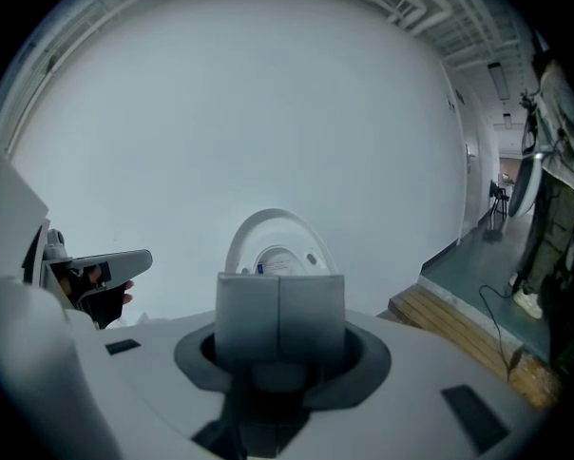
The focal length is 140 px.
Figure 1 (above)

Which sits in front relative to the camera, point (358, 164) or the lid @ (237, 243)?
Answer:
The lid @ (237, 243).
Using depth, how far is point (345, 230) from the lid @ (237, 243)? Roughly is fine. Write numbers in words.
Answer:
Forty-seven centimetres.
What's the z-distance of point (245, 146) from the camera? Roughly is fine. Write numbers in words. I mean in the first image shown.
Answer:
Forty-seven centimetres.
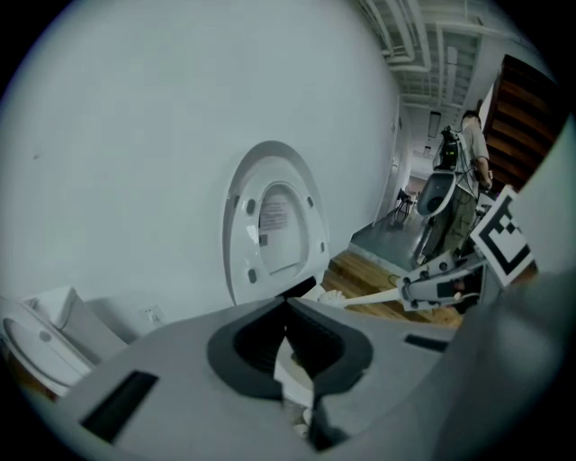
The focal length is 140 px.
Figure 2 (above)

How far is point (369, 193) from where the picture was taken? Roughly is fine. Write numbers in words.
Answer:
One hundred thirty-three centimetres.
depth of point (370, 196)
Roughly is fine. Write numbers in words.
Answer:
One hundred forty centimetres.
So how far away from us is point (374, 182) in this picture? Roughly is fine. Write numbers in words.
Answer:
One hundred thirty-five centimetres.
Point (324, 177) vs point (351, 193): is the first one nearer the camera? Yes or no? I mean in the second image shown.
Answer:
Yes.
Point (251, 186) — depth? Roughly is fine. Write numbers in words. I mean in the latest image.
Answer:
Thirty-four centimetres.
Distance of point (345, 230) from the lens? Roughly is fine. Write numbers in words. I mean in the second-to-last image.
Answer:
Sixty-four centimetres.
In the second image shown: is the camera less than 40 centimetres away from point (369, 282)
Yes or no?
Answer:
No.
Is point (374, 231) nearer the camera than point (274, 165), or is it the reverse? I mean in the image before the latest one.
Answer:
Point (274, 165).
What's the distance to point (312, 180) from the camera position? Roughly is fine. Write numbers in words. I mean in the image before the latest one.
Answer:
Fifty-five centimetres.
